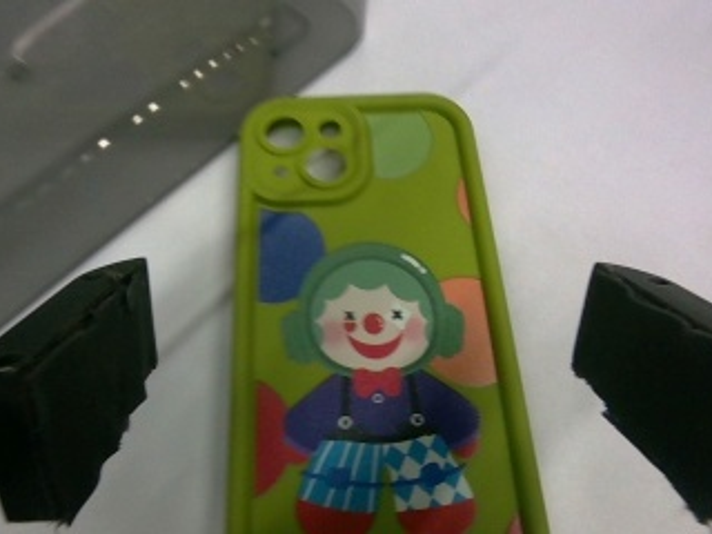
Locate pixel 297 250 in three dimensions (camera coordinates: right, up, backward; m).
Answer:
(-0.017, 0.005, -0.139)

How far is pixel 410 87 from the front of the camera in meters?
0.179

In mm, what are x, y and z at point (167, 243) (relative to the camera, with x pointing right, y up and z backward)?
(-60, 7, -149)

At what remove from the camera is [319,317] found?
0.132 meters

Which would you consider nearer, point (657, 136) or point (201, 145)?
point (201, 145)

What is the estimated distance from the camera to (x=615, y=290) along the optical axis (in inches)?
3.22

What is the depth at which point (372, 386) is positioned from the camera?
0.412 ft

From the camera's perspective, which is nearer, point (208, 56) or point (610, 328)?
point (610, 328)

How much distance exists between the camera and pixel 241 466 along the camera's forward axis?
11.6 centimetres

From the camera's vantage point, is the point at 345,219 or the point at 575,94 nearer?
the point at 345,219

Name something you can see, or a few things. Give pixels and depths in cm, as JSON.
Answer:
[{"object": "phone case", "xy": [372, 323], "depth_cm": 13.2}]

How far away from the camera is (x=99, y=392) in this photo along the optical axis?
2.68 inches

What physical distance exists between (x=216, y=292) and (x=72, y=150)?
0.075 meters

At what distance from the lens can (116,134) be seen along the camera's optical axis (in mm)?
163

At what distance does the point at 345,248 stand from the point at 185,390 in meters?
0.061

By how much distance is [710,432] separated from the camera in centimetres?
6.6

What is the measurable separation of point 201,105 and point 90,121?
1.61 inches

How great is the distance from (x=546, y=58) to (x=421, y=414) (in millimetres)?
145
